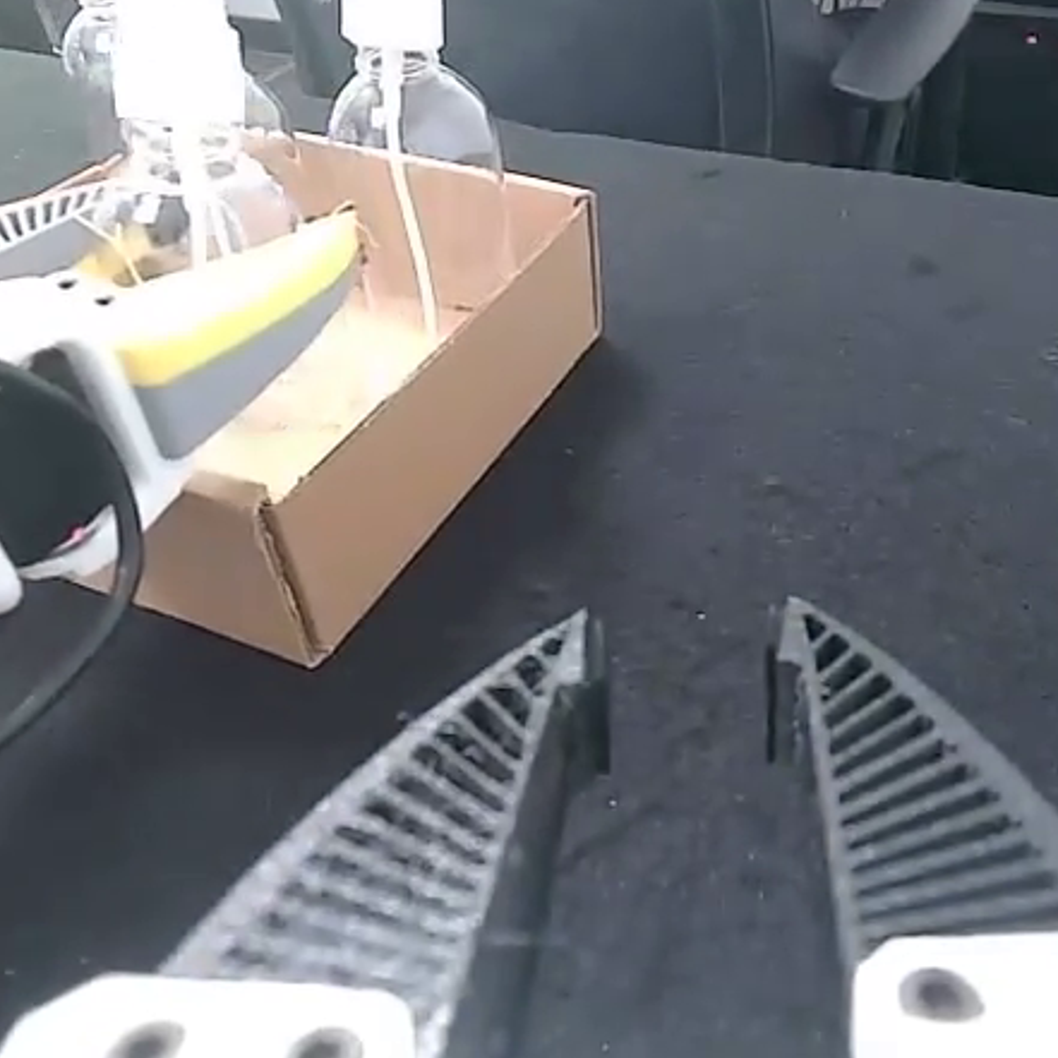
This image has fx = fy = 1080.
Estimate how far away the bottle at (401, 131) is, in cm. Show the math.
Actual size ≈ 3.4 cm
Edge pixels: (355, 146), (483, 105)
Size in the image = √((483 - 355)² + (146 - 105)²) = 134 px
Distance = focal length · actual size / size in the image = 1080 · 3.4 / 134 = 27.4 cm
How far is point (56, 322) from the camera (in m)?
0.179
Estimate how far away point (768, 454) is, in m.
0.300
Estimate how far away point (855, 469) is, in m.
0.295
